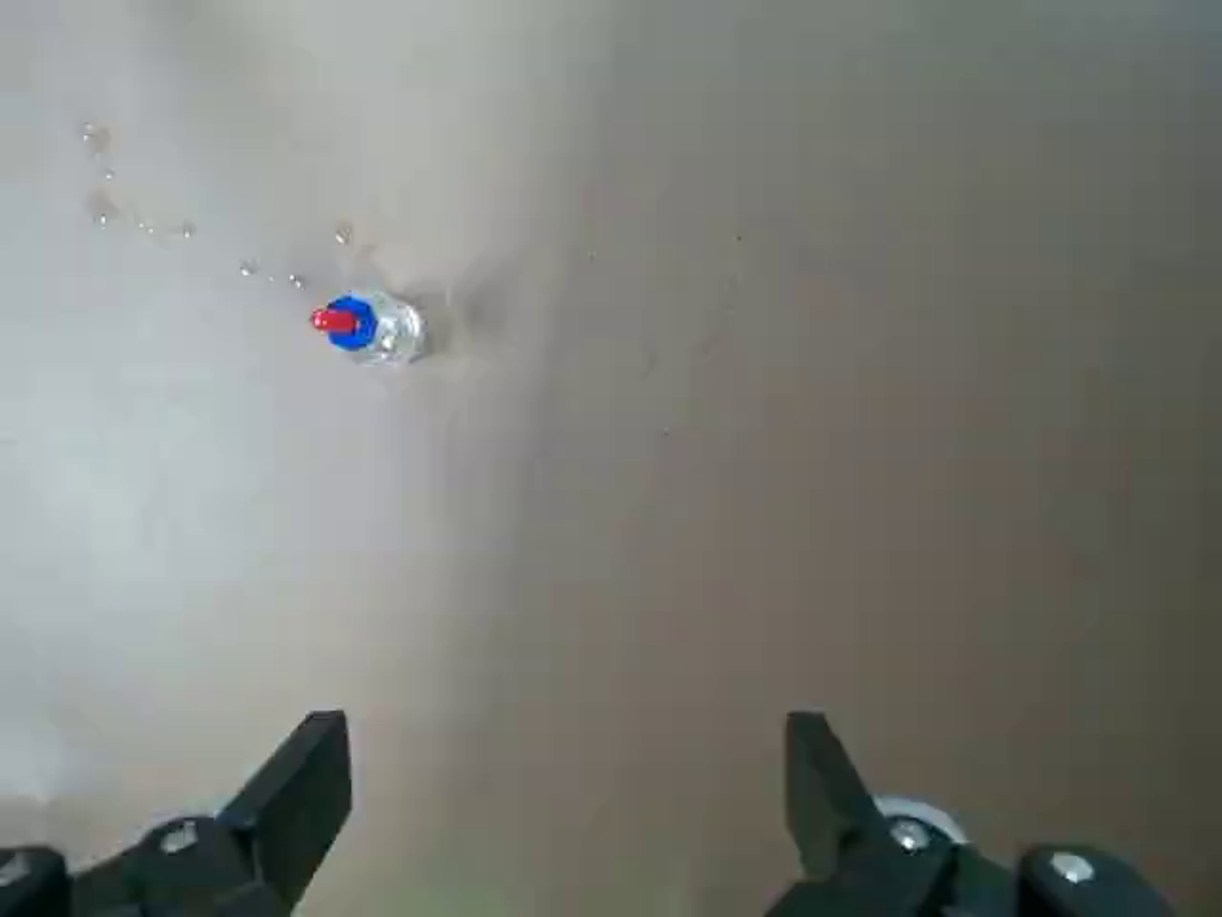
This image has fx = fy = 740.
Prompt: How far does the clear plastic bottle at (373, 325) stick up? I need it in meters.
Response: 0.117 meters

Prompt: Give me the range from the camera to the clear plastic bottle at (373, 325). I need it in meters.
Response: 0.499 meters

